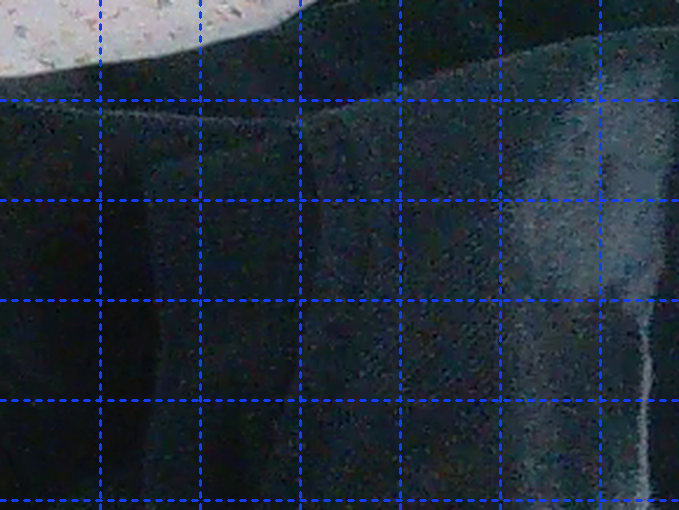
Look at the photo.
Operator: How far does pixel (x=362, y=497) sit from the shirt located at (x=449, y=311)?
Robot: 2.3cm
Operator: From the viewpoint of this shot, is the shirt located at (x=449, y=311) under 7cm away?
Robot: no
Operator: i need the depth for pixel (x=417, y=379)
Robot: 9.2cm
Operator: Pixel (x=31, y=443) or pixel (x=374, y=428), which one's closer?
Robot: pixel (x=374, y=428)
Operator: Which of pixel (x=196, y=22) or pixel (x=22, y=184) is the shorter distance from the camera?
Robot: pixel (x=22, y=184)
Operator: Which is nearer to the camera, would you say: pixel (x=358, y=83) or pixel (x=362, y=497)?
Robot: pixel (x=362, y=497)
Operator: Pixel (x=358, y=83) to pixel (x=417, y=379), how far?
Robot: 10.7cm
